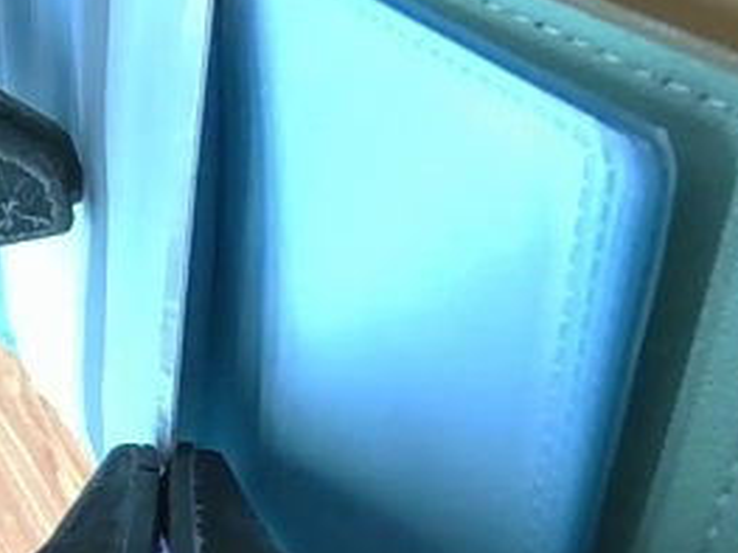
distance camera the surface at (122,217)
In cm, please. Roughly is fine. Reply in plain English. The scene depth at the surface at (122,217) is 15 cm.
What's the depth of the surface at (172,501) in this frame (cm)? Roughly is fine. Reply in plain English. The surface at (172,501) sits 12 cm from the camera.
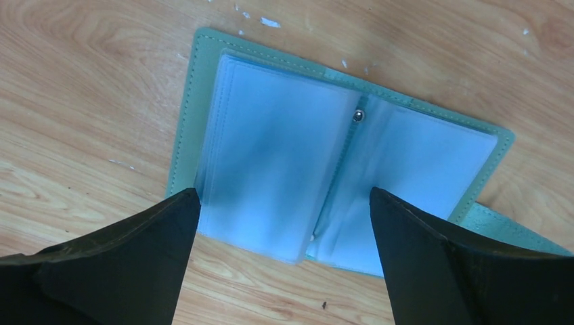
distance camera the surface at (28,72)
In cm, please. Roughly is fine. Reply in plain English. The scene depth at the surface at (28,72) is 13 cm.
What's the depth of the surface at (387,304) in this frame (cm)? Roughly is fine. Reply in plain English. The surface at (387,304) sits 19 cm from the camera.
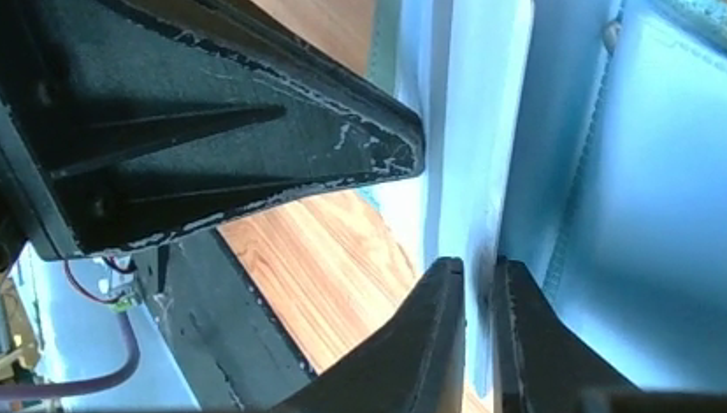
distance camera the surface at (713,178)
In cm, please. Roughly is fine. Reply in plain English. The scene depth at the surface at (713,178) is 11 cm.
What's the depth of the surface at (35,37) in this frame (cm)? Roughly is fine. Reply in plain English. The surface at (35,37) sits 16 cm from the camera.
